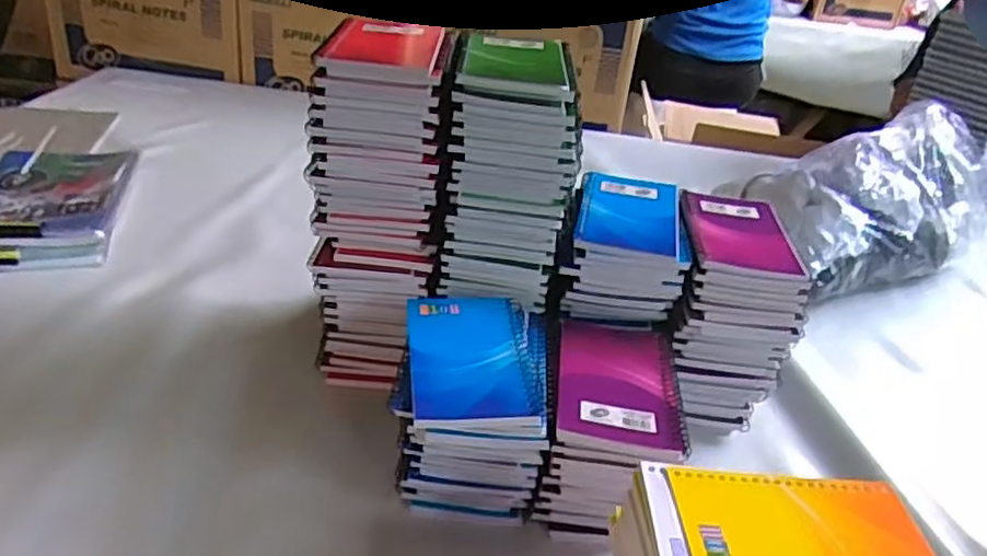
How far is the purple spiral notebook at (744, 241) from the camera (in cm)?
59.9
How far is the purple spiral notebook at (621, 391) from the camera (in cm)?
51.9
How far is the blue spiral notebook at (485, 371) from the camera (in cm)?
49.9
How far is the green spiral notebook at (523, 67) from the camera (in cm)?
55.8
